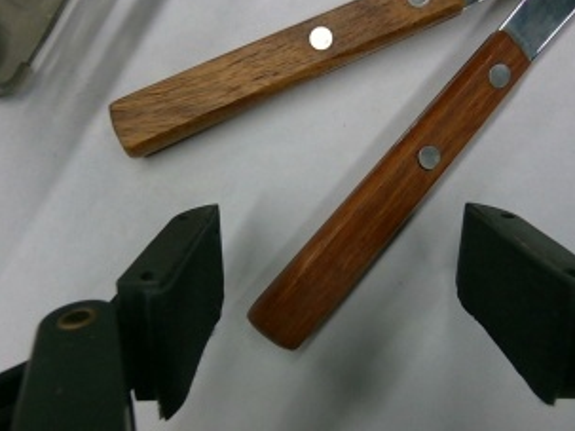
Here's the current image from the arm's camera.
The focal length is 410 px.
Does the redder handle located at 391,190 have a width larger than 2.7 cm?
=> No.
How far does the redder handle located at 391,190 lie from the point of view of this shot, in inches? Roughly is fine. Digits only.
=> 4
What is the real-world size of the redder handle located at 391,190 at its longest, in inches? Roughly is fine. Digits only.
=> 4
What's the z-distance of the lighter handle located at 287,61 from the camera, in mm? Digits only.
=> 109
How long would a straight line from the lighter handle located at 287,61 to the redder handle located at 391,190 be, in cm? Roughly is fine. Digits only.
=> 4
